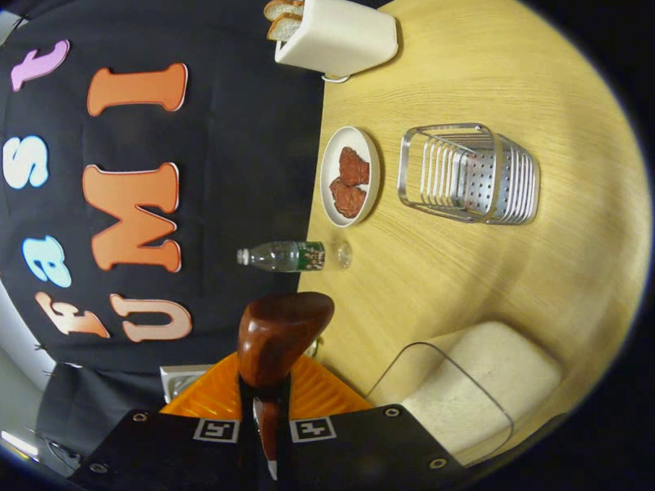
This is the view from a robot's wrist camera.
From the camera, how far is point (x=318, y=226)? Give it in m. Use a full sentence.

Measured from the camera, point (x=318, y=226) is 0.691 meters away.

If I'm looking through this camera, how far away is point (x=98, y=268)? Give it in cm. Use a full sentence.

From where the picture was taken, point (x=98, y=268) is about 60.7 centimeters away.

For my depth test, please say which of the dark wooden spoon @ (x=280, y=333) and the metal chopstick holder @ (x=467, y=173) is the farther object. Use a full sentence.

Given the dark wooden spoon @ (x=280, y=333) and the metal chopstick holder @ (x=467, y=173), the farther one from the lens is the metal chopstick holder.

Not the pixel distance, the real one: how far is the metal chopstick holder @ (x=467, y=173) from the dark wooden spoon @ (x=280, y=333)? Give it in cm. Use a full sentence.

A straight line from the metal chopstick holder @ (x=467, y=173) to the dark wooden spoon @ (x=280, y=333) would be 27.6 centimeters long.

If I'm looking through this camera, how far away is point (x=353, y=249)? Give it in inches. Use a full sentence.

Point (x=353, y=249) has a depth from the camera of 20.2 inches.

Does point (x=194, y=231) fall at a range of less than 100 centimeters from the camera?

Yes.

